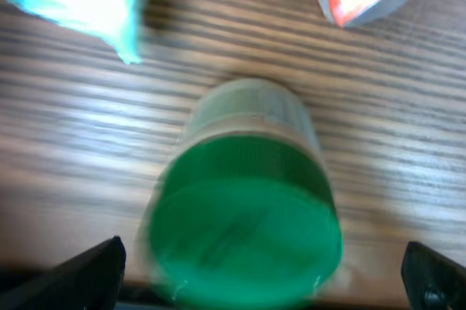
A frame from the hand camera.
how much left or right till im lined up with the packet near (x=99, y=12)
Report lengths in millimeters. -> 58 millimeters to the left
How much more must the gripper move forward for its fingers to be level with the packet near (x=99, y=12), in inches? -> approx. 1.6 inches
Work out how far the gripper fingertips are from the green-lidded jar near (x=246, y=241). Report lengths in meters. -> approx. 0.015 meters
